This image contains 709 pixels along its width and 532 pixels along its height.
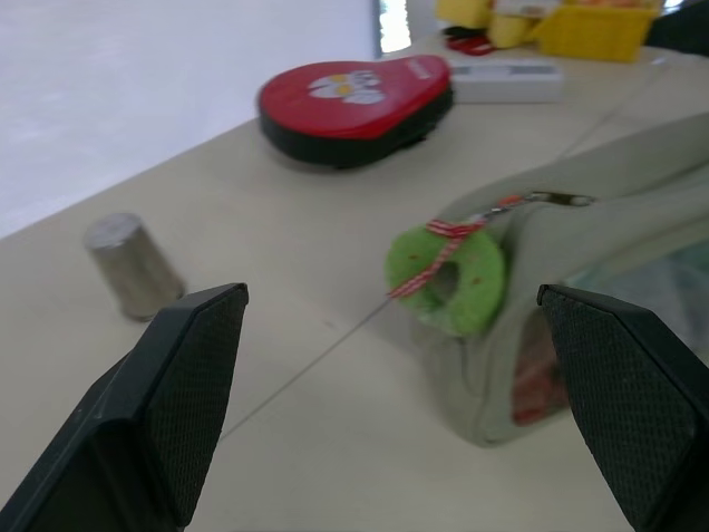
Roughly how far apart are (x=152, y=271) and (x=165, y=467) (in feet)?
1.11

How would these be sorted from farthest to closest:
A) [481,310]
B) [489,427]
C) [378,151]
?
[378,151]
[489,427]
[481,310]

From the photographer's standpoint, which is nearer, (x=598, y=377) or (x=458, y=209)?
(x=598, y=377)

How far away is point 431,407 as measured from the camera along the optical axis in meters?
0.31

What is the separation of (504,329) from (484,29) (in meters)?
0.74

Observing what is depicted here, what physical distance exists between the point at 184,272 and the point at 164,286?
43 millimetres

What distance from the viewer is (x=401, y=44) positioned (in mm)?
1041

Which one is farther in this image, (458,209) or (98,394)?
(458,209)

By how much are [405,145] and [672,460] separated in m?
0.53

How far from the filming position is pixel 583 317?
0.09 metres

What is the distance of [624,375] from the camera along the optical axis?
72 millimetres

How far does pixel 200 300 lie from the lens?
8.3 cm

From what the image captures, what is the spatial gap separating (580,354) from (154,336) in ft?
0.26

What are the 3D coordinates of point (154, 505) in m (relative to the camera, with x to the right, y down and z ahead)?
(-0.030, 0.036, 0.065)

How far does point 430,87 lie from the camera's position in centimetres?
51.2

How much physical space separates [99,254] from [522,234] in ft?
1.00

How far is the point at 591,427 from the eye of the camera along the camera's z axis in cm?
8.1

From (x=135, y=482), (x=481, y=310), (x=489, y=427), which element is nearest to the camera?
(x=135, y=482)

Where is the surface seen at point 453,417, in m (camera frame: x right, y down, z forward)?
(0.067, 0.103, 0.301)

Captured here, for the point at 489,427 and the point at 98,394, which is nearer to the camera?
the point at 98,394

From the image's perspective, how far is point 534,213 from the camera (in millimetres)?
217

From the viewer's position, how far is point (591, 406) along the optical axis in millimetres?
82

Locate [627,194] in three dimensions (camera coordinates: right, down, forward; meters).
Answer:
(0.145, -0.038, 0.234)
